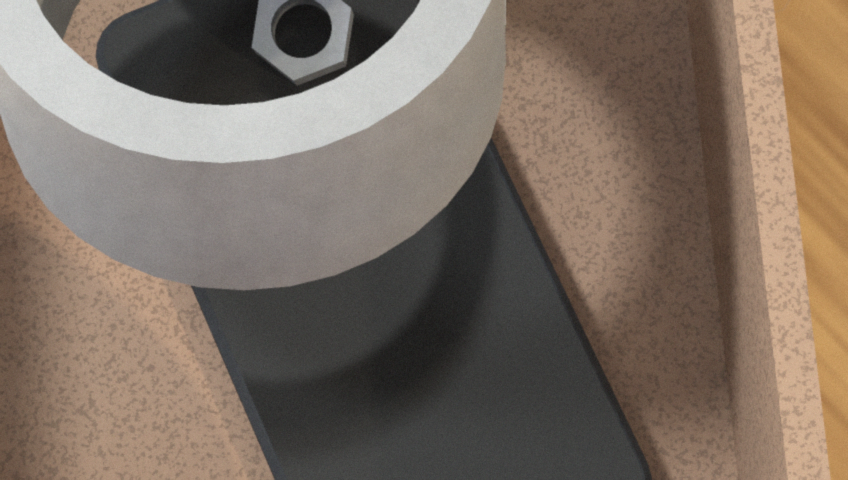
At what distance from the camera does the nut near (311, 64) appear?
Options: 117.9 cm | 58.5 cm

58.5 cm

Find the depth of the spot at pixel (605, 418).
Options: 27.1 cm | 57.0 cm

57.0 cm

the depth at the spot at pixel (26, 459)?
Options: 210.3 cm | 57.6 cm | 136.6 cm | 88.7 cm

57.6 cm

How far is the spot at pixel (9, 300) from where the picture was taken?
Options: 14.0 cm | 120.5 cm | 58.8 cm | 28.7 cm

58.8 cm

